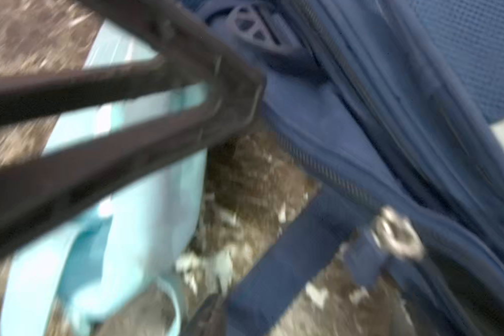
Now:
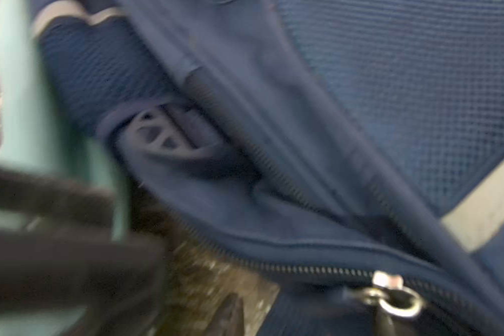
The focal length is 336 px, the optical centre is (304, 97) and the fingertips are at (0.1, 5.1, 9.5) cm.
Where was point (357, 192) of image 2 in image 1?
[415, 103]
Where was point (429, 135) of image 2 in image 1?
[493, 65]
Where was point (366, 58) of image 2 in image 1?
out of view
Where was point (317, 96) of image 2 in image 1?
[406, 14]
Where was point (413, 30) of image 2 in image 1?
out of view
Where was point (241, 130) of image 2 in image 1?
[326, 34]
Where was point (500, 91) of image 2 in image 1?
out of view
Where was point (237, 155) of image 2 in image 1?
[311, 59]
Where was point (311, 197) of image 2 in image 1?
[376, 99]
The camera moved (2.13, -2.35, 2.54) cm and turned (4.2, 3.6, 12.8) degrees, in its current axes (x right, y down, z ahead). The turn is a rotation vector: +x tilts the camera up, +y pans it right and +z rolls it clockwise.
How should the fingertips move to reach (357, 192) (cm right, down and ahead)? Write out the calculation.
Match in image 1: (415, 103)
Lens distortion: small
Corrected for the turn = (415, 103) rotated by (-4.2, -3.6, -12.8) degrees = (394, 105)
Shift in y = 105 - 192 = -87 px
Pixels from centre = 105 - 97 = 8 px
Depth = (focal length * move down - pixels from centre * move ahead) / shift = (336 * (-2.35) - 8 * 2.54) / (-87) = (-789.6 - 20.32) / (-87) = -809.92 / (-87) = 9.3 cm
Right of the camera = (x - centre x) * depth / focal length = (357 - 304) * 9.3 / 336 = 1.5 cm
Down from the camera = (y - centre y) * depth / focal length = (192 - 97) * 9.3 / 336 = 2.6 cm
Offset = (right, down, depth) - fingertips = (1.5, 2.6, 9.3) - (0.1, 5.1, 9.5) = (1.4, -2.5, -0.2) cm
Between the fingers? no
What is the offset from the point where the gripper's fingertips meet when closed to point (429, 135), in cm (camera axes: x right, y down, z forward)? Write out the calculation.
Match in image 1: (493, 65)
Lens distortion: small
Corrected for the turn = (493, 65) rotated by (-4.2, -3.6, -12.8) degrees = (456, 53)
Shift in y = 53 - 135 = -82 px
Pixels from centre = 53 - 97 = -44 px
Depth = (focal length * move down - pixels from centre * move ahead) / shift = (336 * (-2.35) - (-44) * 2.54) / (-82) = (-789.6 - (-111.76)) / (-82) = -677.84 / (-82) = 8.3 cm
Right of the camera = (x - centre x) * depth / focal length = (429 - 304) * 8.3 / 336 = 3.1 cm
Down from the camera = (y - centre y) * depth / focal length = (135 - 97) * 8.3 / 336 = 0.9 cm
Offset = (right, down, depth) - fingertips = (3.1, 0.9, 8.3) - (0.1, 5.1, 9.5) = (3.0, -4.2, -1.2) cm
Between the fingers? no
